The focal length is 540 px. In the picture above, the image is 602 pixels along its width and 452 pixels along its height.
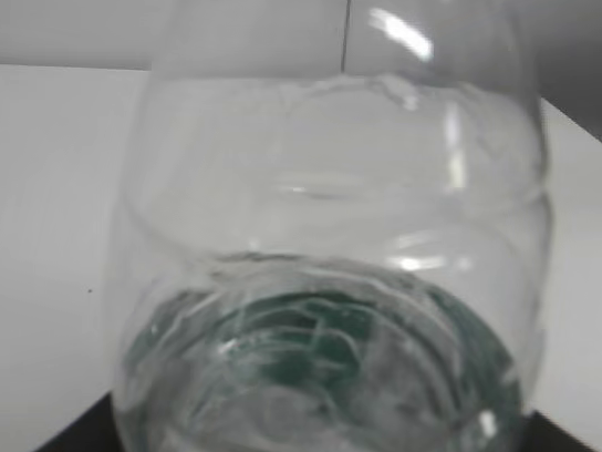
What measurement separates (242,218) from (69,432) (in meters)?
0.24

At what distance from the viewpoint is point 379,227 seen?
325 millimetres

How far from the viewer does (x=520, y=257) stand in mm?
307

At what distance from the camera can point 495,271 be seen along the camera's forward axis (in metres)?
0.29

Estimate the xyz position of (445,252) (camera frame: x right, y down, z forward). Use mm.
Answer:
(81, 15, 308)

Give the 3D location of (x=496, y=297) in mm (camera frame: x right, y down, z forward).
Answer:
(97, 35, 273)

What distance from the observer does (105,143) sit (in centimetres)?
42.4

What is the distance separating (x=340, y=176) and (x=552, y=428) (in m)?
0.30

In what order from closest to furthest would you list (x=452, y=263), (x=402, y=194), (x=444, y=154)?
1. (x=452, y=263)
2. (x=402, y=194)
3. (x=444, y=154)

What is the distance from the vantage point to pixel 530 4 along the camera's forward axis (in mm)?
554

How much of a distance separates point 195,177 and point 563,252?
0.744 feet

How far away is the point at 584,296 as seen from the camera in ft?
0.88

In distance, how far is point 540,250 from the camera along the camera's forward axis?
12.21 inches

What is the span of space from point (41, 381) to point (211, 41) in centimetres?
43.2

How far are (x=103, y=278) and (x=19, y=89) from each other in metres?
0.37

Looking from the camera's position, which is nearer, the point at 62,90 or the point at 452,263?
the point at 452,263

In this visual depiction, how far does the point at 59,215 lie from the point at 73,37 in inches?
14.42

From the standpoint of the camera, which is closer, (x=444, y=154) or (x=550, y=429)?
(x=550, y=429)

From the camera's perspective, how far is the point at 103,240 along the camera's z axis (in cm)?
29.8

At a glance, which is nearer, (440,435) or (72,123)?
(440,435)

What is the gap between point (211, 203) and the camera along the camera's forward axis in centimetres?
33.3

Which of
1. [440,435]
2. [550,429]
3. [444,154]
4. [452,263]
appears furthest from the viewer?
[444,154]

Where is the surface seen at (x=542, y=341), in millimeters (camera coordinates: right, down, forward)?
(104, 50, 239)
